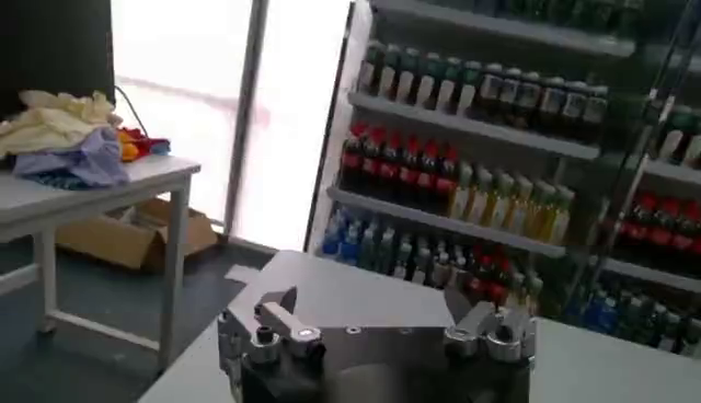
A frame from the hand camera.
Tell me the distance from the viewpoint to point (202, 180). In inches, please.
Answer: ~84.9 inches
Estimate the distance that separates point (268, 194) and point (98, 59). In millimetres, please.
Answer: ~1164 millimetres
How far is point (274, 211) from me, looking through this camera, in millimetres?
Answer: ~2114 millimetres
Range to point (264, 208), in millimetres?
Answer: ~2119 millimetres
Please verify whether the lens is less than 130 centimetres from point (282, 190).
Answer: no
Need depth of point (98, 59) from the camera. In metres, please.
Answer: ~1.007 metres
